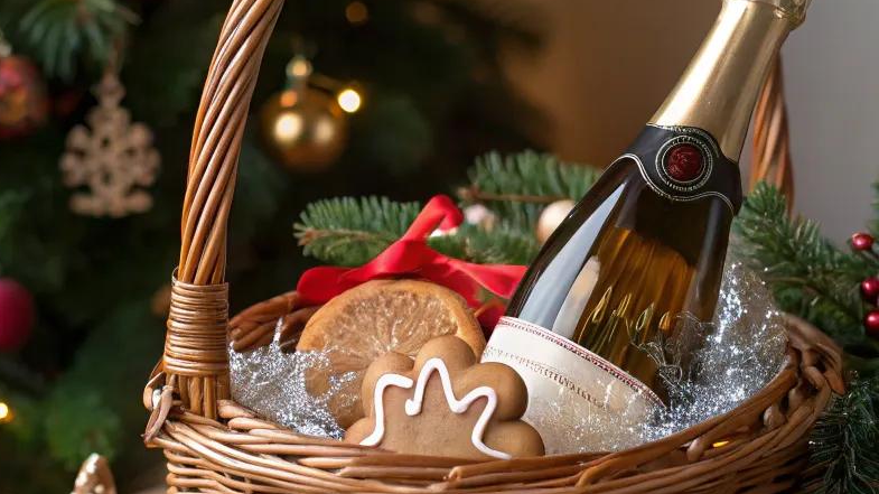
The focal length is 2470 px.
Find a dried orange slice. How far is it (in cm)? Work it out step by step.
Location: (377, 334)
Endpoints: (307, 372), (460, 295)
Apparent size = sqrt((460 - 307)^2 + (372 - 295)^2) = 171 px
Actual size: about 7.4 cm
Distance from the camera = focal length * actual size / apparent size = 2470 * 7.4 / 171 = 106.9 cm
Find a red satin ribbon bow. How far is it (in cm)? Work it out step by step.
Location: (422, 267)
Endpoints: (301, 276), (520, 266)
Apparent size = sqrt((520 - 301)^2 + (276 - 266)^2) = 219 px
Actual size: about 10.0 cm
Distance from the camera = focal length * actual size / apparent size = 2470 * 10.0 / 219 = 112.8 cm
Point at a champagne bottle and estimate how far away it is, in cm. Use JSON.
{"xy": [651, 225], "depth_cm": 109.7}
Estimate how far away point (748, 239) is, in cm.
111.1
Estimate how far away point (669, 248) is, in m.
1.100
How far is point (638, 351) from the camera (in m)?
1.089
